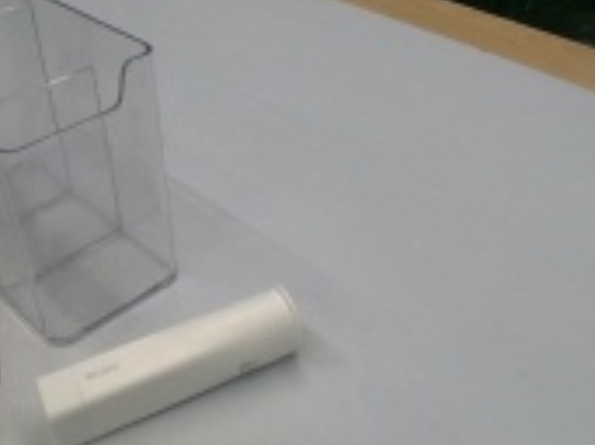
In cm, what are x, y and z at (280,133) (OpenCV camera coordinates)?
(-1.0, -4.8, 40.3)

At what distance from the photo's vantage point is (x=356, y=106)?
0.43m

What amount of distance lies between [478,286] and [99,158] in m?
0.16

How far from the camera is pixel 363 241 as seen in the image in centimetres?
33.2

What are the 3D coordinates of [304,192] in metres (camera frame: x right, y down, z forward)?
(0.003, -0.014, 0.360)

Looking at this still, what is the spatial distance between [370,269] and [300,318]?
1.59 inches

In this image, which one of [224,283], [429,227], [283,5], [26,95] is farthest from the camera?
[283,5]

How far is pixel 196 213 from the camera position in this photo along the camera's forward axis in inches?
13.65

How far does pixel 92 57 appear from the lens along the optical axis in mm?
280

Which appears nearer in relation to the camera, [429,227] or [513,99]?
[429,227]

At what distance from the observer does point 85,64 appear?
0.28 metres

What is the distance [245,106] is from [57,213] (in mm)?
194

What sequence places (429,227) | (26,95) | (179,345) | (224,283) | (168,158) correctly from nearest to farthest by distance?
(179,345)
(26,95)
(224,283)
(429,227)
(168,158)

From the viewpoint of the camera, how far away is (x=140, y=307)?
11.79 inches

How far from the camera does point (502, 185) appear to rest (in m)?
0.37

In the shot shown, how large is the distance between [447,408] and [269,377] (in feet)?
0.20

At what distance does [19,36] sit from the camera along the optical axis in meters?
0.30

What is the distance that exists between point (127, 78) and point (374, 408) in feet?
0.45

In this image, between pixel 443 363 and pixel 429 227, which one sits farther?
pixel 429 227

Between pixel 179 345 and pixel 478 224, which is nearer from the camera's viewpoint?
pixel 179 345

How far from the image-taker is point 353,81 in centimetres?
45.2

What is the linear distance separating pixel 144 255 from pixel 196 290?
28mm

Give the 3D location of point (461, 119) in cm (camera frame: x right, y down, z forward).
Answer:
(9.0, -5.7, 41.7)
